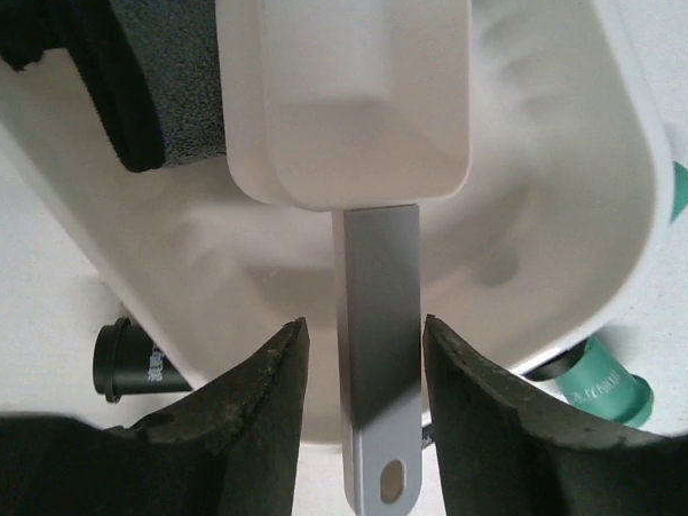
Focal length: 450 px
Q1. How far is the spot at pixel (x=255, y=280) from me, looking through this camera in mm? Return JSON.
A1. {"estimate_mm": 205}

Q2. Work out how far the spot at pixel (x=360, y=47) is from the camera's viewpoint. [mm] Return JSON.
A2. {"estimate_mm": 107}

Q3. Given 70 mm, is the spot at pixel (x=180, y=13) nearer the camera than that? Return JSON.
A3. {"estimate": false}

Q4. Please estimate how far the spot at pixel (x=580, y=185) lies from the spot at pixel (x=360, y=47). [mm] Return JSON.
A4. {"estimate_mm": 102}

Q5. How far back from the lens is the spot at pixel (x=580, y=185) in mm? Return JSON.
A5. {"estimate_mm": 163}

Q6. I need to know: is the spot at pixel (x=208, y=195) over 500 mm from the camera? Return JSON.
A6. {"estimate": false}

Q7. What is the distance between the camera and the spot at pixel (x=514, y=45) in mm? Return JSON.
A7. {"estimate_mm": 161}

